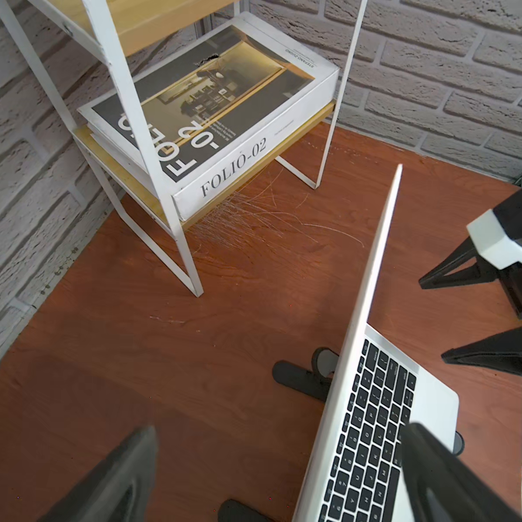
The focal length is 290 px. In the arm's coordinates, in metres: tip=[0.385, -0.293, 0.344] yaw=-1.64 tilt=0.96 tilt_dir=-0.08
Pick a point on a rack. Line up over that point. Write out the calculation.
Rack: pixel (114, 28)
Spot straight below the gripper: (277, 434)
Offset right in the picture: about -0.093 m
Offset up in the picture: about 0.190 m
Picture right, in the arm's axes = (cos(yaw), sin(yaw)) = (cos(-1.64), sin(-1.64)) = (-0.069, -0.998)
Picture up, in the arm's axes = (-sin(yaw), cos(yaw)) = (0.998, -0.069)
Move = offset right * picture right + offset up * picture up = -0.093 * (-0.069, -0.998) + 0.190 * (0.998, -0.069) = (0.196, 0.080) m
Target = tip + move = (0.385, -0.293) + (0.196, 0.080) = (0.581, -0.213) m
Distance to move = sqrt(0.196^2 + 0.080^2) = 0.212 m
Lined up before the move (within 0.02 m)? 0.212 >= 0.02, so no
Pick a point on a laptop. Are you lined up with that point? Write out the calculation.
Laptop: pixel (386, 394)
Spot straight below the gripper: (277, 434)
Offset right in the picture: about 0.124 m
Offset up in the picture: about 0.038 m
Picture right, in the arm's axes = (cos(yaw), sin(yaw)) = (cos(-1.64), sin(-1.64)) = (-0.069, -0.998)
Picture up, in the arm's axes = (-sin(yaw), cos(yaw)) = (0.998, -0.069)
Move = offset right * picture right + offset up * picture up = 0.124 * (-0.069, -0.998) + 0.038 * (0.998, -0.069) = (0.029, -0.126) m
Target = tip + move = (0.385, -0.293) + (0.029, -0.126) = (0.414, -0.419) m
Distance to move = sqrt(0.029^2 + (-0.126)^2) = 0.129 m
Lined up (within 0.02 m)? 0.129 >= 0.02, so no
